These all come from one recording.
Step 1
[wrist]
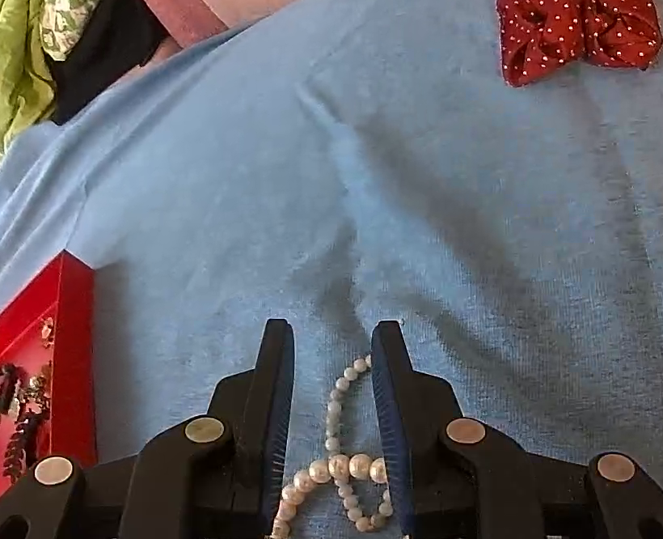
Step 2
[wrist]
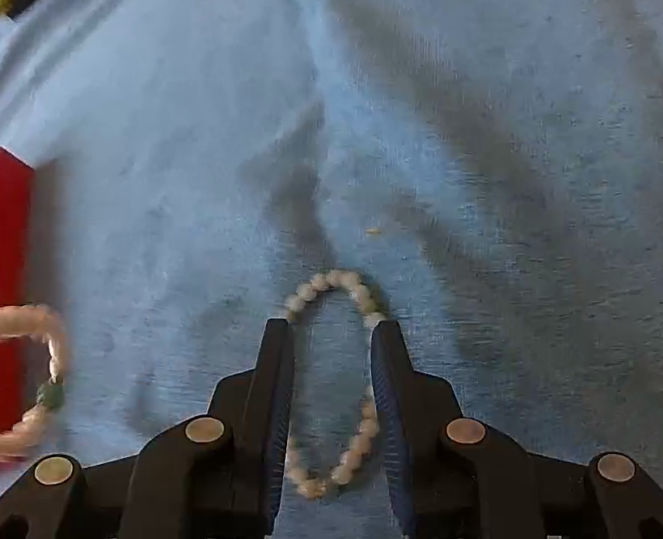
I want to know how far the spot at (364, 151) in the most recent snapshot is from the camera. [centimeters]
approximately 18.2cm

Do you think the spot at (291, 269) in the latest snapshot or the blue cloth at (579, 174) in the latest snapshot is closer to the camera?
the blue cloth at (579, 174) in the latest snapshot

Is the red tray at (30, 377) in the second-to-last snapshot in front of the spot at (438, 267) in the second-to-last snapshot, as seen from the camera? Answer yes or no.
no

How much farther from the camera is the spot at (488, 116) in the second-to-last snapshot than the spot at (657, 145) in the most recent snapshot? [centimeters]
11.4cm

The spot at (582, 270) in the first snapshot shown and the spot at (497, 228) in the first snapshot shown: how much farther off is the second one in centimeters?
approximately 3.2cm

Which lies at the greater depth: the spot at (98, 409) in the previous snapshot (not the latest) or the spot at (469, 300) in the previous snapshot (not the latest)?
the spot at (98, 409) in the previous snapshot (not the latest)

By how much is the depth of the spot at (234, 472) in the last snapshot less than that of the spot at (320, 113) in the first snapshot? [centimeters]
24.8cm

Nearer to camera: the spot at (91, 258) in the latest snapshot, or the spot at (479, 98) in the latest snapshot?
the spot at (479, 98) in the latest snapshot

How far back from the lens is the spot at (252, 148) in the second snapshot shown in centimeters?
approximately 21.4cm

